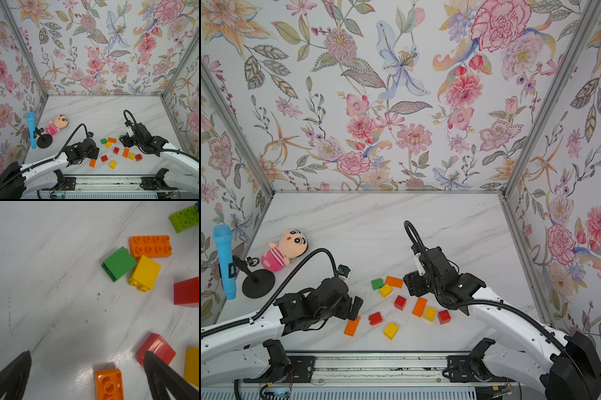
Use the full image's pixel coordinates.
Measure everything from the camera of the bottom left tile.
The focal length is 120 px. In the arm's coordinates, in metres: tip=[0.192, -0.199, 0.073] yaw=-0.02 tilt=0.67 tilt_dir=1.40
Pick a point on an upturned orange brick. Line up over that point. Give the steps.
Upturned orange brick: pixel (108, 382)
Going straight down, the gripper lands at: (81, 342)
Error right in the picture ≈ 0.031 m
Error up in the picture ≈ -0.041 m
Picture right, in the arm's axes = (cos(yaw), sin(yaw)) = (cos(-0.02), sin(-0.02)) = (1.000, -0.020)
Picture up, in the arm's axes = (-sin(yaw), cos(yaw)) = (0.020, 1.000)
Move = error right × picture right + error up × picture up = 0.031 × (1.000, -0.020) + (-0.041) × (0.020, 1.000) = (0.030, -0.042) m
New position = tip + move = (0.192, -0.199) + (0.030, -0.042) = (0.222, -0.241) m
Distance to move = √(0.030² + (-0.042)²) = 0.052 m
Lined up before moving (within 0.02 m)? 0.052 ≥ 0.02, so no
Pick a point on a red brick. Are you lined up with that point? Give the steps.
Red brick: pixel (156, 349)
Going straight down, the gripper lands at: (81, 342)
Error right in the picture ≈ 0.094 m
Error up in the picture ≈ -0.007 m
Picture right, in the arm's axes = (cos(yaw), sin(yaw)) = (cos(-0.02), sin(-0.02)) = (1.000, -0.020)
Picture up, in the arm's axes = (-sin(yaw), cos(yaw)) = (0.020, 1.000)
Move = error right × picture right + error up × picture up = 0.094 × (1.000, -0.020) + (-0.007) × (0.020, 1.000) = (0.094, -0.009) m
New position = tip + move = (0.192, -0.199) + (0.094, -0.009) = (0.286, -0.208) m
Distance to move = √(0.094² + (-0.009)²) = 0.094 m
Lined up (within 0.02 m)? 0.094 ≥ 0.02, so no
